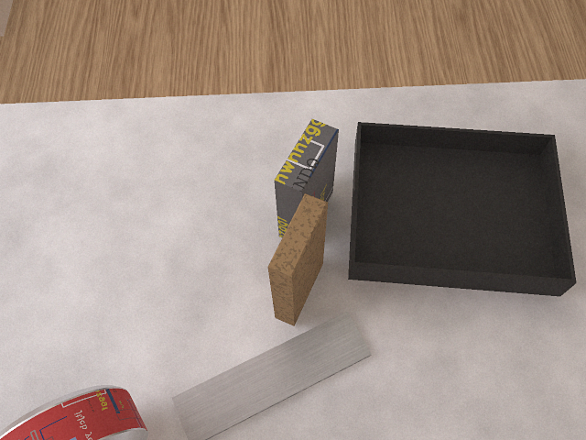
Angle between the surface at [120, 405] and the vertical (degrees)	23 degrees
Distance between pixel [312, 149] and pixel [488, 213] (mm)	155 millimeters
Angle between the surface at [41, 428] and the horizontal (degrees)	6 degrees
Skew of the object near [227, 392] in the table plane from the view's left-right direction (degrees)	26 degrees
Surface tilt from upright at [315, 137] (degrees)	90 degrees
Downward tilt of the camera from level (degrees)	63 degrees
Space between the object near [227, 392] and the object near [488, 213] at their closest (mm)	25 millimeters
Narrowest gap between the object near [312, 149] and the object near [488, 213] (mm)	15 millimeters
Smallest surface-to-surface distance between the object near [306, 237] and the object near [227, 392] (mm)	8 millimeters
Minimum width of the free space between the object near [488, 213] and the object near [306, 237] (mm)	19 millimeters
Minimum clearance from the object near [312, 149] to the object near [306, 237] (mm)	8 millimeters
